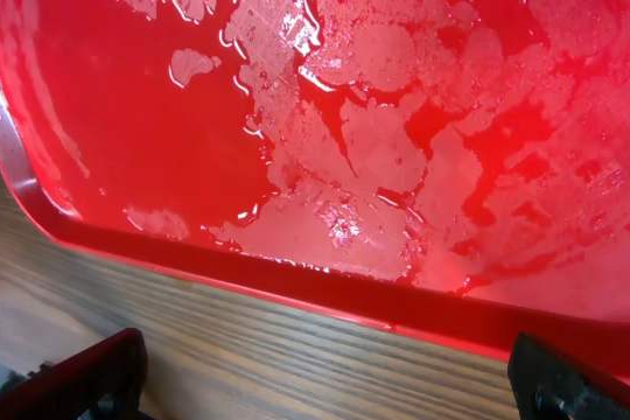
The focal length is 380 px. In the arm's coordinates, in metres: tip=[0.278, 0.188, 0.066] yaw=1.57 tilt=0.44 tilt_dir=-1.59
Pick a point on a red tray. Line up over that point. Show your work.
Red tray: at (407, 167)
Spot straight below the gripper: (406, 226)
Gap right in the image ≈ -0.002 m
Gap up in the image ≈ 0.025 m
Image right, in the arm's axes = (cos(yaw), sin(yaw)) = (cos(1.57), sin(1.57)) = (0.001, 1.000)
Image up, in the arm's axes = (-sin(yaw), cos(yaw)) = (-1.000, 0.001)
Move = gap right × image right + gap up × image up = -0.002 × (0.001, 1.000) + 0.025 × (-1.000, 0.001) = (-0.025, -0.002) m
Goal = tip + move = (0.278, 0.188) + (-0.025, -0.002) = (0.253, 0.186) m
Distance to move = √((-0.025)² + (-0.002)²) = 0.025 m
Lined up before moving (within 0.02 m)? 0.025 ≥ 0.02, so no
